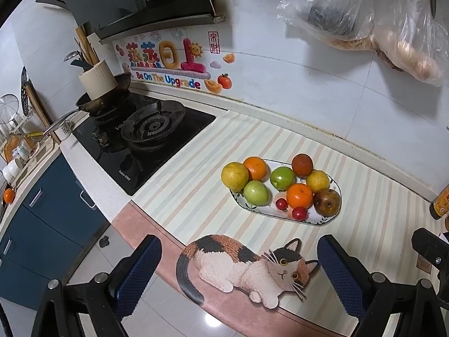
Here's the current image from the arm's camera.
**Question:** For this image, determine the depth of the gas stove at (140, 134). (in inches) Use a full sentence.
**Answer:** From where the picture was taken, the gas stove at (140, 134) is about 24.5 in away.

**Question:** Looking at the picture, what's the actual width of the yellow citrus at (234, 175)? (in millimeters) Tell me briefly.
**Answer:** The width of the yellow citrus at (234, 175) is 62 mm.

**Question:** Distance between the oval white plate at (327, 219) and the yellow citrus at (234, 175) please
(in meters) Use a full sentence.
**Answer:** The estimated distance from the yellow citrus at (234, 175) to the oval white plate at (327, 219) is 0.233 m.

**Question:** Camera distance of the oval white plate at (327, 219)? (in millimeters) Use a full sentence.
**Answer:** The camera is separated from the oval white plate at (327, 219) by 404 mm.

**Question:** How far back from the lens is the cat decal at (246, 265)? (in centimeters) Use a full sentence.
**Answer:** The range from the camera to the cat decal at (246, 265) is 38.1 cm.

